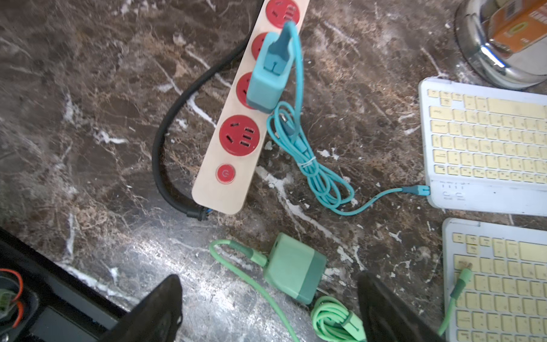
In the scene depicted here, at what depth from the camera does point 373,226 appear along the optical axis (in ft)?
0.72

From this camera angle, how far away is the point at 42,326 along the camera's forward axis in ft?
0.54

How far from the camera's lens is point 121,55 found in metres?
0.21

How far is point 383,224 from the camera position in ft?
0.73

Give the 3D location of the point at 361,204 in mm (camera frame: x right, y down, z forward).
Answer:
(95, 33, 222)

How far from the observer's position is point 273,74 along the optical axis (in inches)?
5.76

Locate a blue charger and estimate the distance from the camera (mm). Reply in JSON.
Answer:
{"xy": [267, 81], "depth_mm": 146}

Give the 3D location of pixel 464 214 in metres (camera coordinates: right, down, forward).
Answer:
(0.219, 0.046, 0.237)

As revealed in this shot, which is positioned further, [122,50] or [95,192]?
[122,50]

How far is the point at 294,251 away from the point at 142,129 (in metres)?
0.19

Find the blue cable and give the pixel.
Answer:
[322, 182]

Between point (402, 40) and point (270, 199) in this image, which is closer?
point (270, 199)

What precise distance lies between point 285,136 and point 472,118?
24.5 cm

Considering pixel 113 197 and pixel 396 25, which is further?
pixel 396 25

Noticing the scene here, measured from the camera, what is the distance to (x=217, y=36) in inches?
9.03

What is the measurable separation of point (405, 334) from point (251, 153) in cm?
14.8

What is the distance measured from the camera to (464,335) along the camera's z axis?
0.21 meters

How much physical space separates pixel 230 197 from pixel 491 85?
36.3 cm

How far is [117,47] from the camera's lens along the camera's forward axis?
0.694ft
